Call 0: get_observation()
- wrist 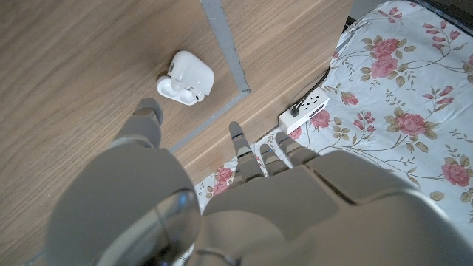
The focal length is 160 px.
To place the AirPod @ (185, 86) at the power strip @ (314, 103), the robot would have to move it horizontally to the right in the image.
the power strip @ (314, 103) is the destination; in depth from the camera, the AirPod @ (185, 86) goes farther
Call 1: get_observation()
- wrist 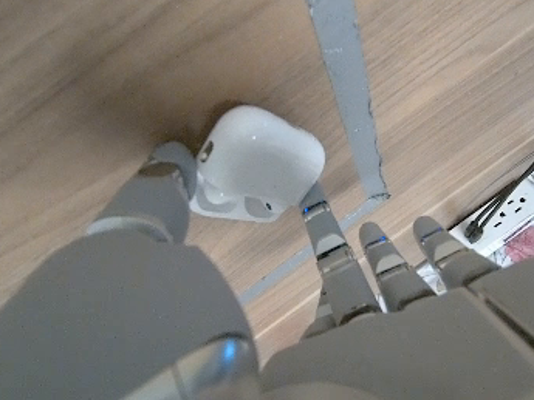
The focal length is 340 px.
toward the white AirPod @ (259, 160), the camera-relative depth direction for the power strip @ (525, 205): closer
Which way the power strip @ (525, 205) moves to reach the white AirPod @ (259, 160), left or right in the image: left.
